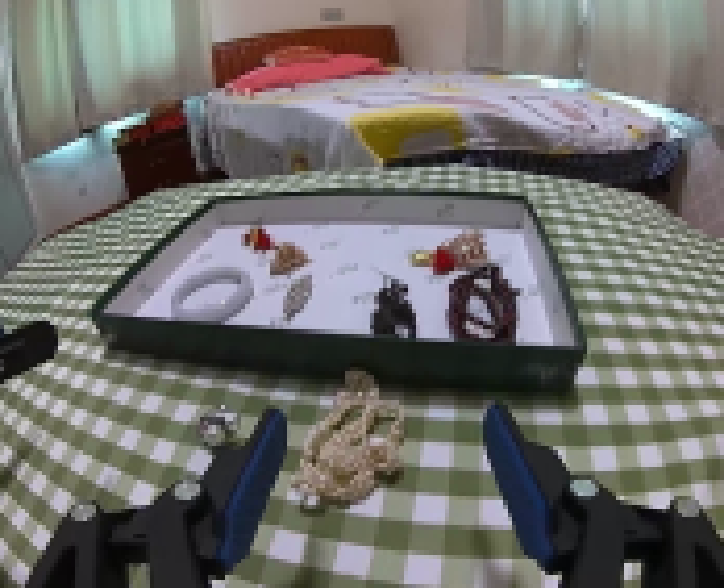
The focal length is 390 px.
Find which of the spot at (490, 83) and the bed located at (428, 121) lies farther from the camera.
The spot at (490, 83)
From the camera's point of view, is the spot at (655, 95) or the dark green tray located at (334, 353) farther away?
The spot at (655, 95)
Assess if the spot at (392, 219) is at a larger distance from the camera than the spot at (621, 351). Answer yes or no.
Yes
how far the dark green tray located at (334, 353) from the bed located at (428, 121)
21.4 inches
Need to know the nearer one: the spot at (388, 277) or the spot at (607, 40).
The spot at (388, 277)
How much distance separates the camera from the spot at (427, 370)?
7.5 inches
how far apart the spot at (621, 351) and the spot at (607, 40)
67.1 inches
